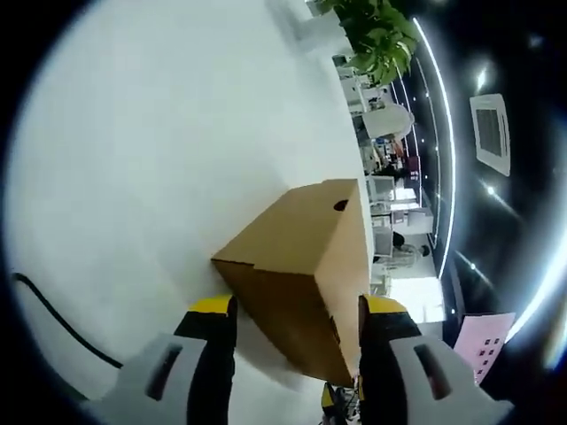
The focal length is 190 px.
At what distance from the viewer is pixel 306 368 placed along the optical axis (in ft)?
0.680

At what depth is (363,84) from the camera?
3847 mm

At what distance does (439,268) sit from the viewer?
407.0cm

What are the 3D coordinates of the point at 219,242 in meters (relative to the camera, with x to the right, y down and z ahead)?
(-0.061, 0.022, 0.145)

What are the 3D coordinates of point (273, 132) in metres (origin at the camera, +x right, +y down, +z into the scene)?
(-0.026, -0.108, 0.225)

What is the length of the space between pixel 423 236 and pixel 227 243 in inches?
273.13

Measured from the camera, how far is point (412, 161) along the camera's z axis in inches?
105.42

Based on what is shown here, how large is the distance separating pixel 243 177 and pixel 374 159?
9.819 ft

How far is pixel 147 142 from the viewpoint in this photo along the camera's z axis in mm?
89

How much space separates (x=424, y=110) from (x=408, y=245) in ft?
12.726

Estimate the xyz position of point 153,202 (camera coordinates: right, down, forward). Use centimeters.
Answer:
(-9.1, -0.9, 9.7)

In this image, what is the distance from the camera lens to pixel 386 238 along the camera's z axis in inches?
107.40

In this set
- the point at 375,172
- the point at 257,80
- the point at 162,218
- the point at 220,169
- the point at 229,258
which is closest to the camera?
the point at 162,218

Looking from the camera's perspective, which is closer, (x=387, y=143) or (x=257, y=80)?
(x=257, y=80)

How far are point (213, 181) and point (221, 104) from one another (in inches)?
3.08

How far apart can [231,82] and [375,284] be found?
4.628 m

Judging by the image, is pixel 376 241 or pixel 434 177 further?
pixel 434 177

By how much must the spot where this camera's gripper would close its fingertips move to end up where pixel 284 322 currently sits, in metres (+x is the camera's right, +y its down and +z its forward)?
(-0.004, 0.034, 0.006)

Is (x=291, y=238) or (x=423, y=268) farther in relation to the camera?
(x=423, y=268)

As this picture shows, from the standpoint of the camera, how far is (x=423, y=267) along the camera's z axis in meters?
4.454

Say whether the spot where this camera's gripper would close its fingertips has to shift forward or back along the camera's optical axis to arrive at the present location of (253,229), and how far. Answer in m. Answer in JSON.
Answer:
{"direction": "forward", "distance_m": 0.036}

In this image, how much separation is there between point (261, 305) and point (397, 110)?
2.707 metres

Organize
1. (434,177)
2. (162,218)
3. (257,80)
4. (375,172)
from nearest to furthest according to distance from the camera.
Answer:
(162,218)
(257,80)
(375,172)
(434,177)

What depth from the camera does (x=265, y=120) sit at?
21.0 cm

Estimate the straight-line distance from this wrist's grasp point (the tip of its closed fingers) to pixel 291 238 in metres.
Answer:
0.035

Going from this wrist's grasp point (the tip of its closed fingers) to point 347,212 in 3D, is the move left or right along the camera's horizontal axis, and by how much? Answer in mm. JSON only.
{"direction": "right", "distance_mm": 46}

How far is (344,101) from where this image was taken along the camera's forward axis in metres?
0.770
